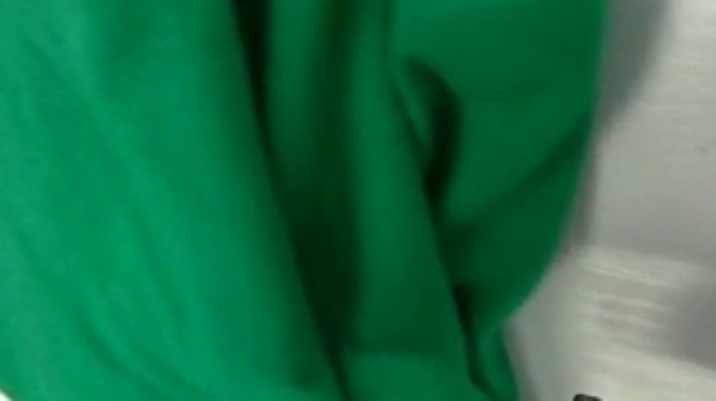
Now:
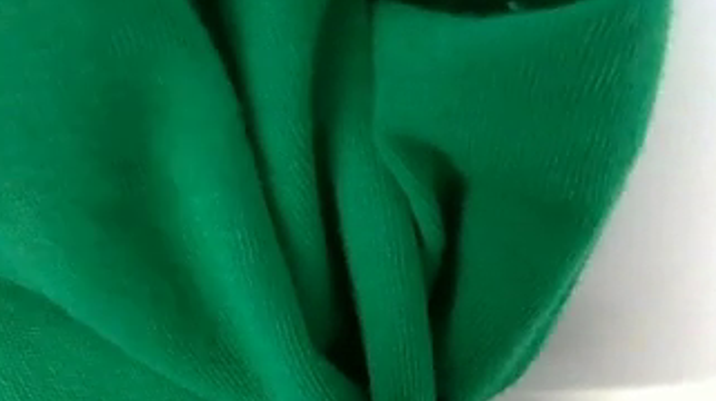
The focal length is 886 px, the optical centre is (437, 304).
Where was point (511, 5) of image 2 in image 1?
moved
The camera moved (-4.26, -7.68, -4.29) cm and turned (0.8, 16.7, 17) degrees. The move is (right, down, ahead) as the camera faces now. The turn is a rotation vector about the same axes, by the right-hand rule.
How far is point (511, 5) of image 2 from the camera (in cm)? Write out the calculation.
Match in image 1: it moved, so can't triangulate
Depth by eye ≈ 9.9 cm
